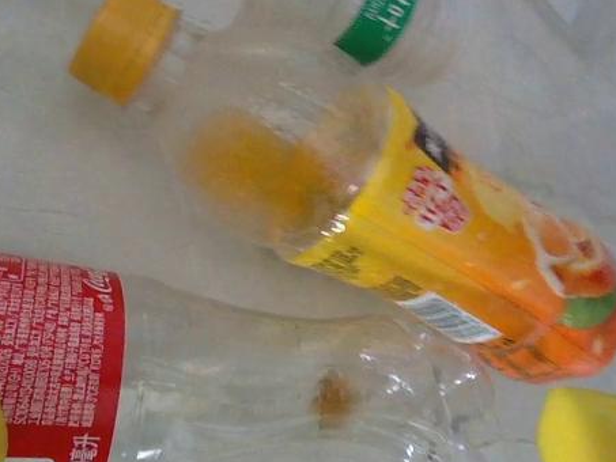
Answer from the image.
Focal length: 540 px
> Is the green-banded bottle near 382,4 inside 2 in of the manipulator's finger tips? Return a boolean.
False
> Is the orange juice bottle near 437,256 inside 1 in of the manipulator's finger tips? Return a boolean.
False
